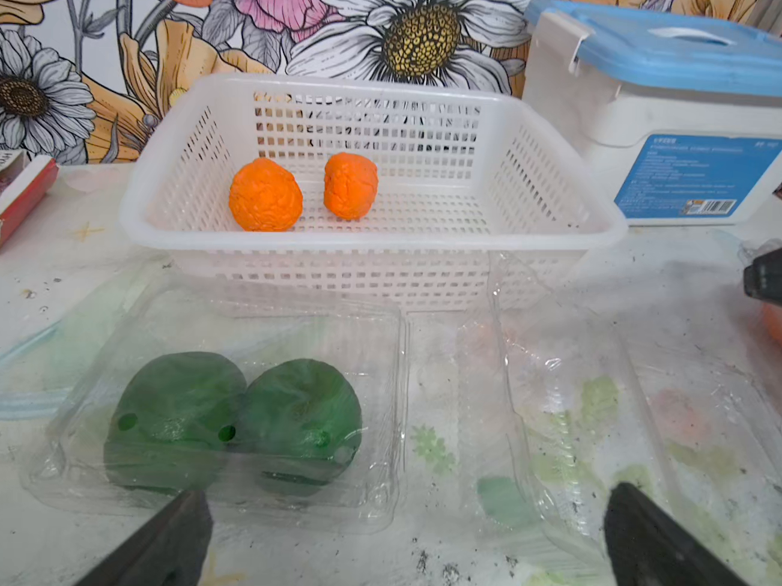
**What sign is the container at (692, 106)'s horizontal offset from centre if rightward counts as positive, negative or positive?
a. positive
b. negative**
a

**If this photo were cropped to just its right half, would most of the container at (692, 106) survive the crop?
a. yes
b. no**
a

**If I add a logo on one half, which half keeps it off the orange fruit at (263, 189), right or left?
a. left
b. right**
b

